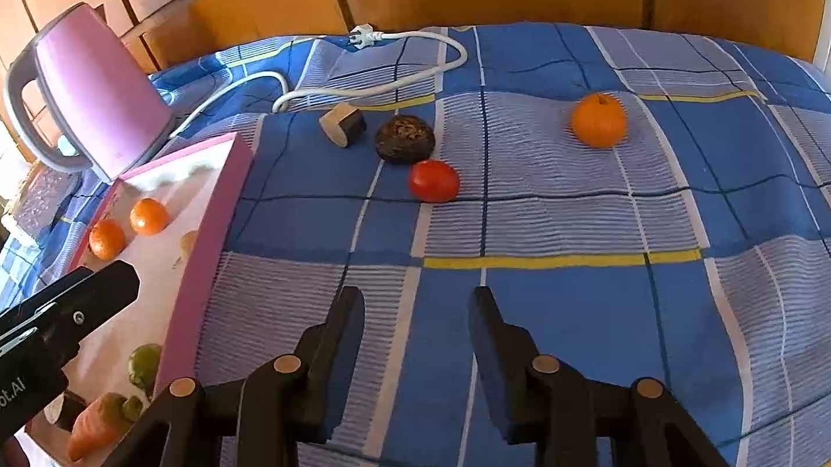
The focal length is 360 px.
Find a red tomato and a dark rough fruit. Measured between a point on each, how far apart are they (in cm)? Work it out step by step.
Red tomato: at (434, 181), depth ≈ 21.5 cm
Dark rough fruit: at (405, 139), depth ≈ 24.6 cm
Difference across the image ≈ 3.6 cm
Depth difference = 24.6 - 21.5 = 3.1 cm
Total distance = √(difference across the image² + depth difference²) = √(3.6² + 3.1²) = 4.8 cm
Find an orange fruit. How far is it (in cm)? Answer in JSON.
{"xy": [598, 118], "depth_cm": 21.2}
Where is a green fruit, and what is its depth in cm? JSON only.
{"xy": [143, 362], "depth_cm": 14.0}
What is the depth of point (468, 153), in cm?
25.2
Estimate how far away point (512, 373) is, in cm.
7.7
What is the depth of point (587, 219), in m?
0.190
